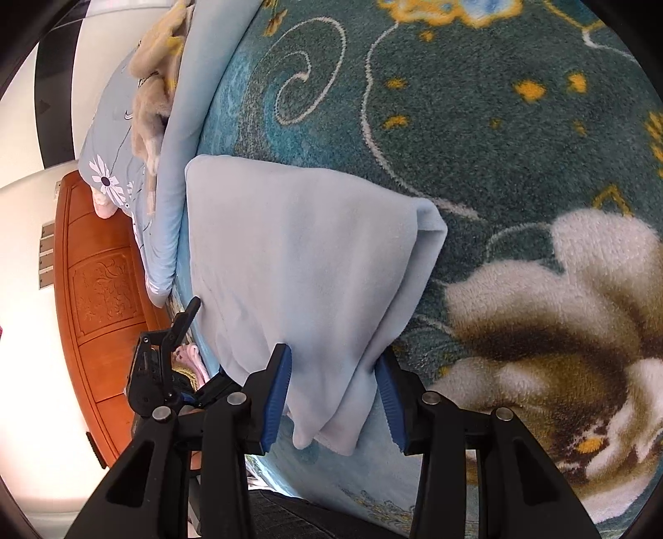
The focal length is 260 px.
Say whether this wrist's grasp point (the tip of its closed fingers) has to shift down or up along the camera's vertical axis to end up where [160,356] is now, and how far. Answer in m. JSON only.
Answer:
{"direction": "down", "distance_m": 0.035}

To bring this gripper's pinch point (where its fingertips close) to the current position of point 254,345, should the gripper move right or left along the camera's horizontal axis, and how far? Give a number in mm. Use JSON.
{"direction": "left", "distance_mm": 58}

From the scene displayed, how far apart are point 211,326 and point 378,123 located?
0.238 m

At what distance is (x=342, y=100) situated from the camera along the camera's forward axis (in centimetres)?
10.3

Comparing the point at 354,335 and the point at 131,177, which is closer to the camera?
the point at 354,335

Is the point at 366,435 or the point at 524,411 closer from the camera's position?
the point at 524,411

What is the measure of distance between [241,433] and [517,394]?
99 mm

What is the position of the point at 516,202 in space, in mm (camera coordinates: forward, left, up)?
(62, -59, 27)

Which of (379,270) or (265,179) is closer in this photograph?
(379,270)

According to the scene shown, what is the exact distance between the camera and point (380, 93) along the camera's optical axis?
0.087m

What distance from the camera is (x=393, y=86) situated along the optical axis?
8.1 centimetres

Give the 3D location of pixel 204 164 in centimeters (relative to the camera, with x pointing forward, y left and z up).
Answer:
(19.1, 11.4, 10.9)

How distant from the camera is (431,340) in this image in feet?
0.326

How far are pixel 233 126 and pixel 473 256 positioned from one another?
22.8 centimetres

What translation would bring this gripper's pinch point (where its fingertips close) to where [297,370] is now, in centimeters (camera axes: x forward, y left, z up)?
(1.0, 2.0, -1.2)

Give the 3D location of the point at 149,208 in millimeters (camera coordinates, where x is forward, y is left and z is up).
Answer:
(447, 406, 171)

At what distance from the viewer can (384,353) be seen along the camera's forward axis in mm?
111

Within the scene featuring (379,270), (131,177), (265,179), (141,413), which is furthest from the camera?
(131,177)

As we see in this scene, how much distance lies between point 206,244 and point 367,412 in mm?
187

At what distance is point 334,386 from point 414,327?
5.6 centimetres

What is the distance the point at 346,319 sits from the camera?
0.367 feet

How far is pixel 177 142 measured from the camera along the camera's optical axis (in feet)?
0.829

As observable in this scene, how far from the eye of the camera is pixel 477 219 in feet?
0.245

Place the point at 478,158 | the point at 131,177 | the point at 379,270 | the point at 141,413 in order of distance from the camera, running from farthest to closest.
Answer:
1. the point at 131,177
2. the point at 141,413
3. the point at 379,270
4. the point at 478,158

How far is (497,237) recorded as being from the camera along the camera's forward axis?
0.070m

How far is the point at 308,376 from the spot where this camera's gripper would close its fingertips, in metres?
0.022

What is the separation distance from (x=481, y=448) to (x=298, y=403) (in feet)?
0.374
